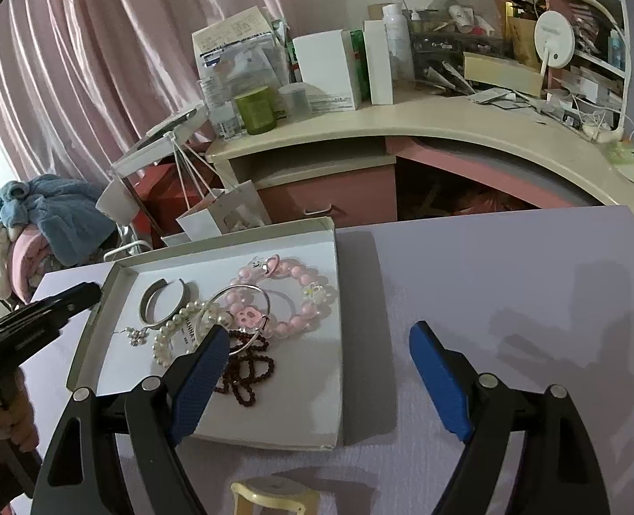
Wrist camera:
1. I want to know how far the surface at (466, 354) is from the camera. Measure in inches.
6.3 inches
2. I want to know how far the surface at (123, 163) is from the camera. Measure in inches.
19.2 inches
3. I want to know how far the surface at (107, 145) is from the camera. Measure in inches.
30.2 inches
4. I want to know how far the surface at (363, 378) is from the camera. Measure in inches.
6.7 inches
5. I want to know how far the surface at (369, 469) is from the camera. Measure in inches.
5.0 inches
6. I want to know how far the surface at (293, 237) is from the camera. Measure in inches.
10.3 inches
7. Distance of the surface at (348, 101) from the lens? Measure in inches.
20.3 inches
